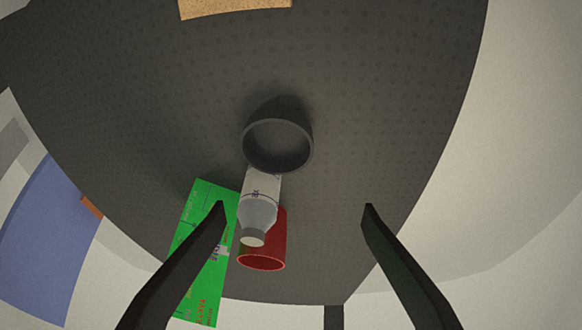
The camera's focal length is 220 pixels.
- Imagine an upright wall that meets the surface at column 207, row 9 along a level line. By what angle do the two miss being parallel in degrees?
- 90°
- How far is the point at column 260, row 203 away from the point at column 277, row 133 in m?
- 0.091 meters
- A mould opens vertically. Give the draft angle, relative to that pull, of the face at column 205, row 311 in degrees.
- 0°
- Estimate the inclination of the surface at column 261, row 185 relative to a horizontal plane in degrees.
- 90°
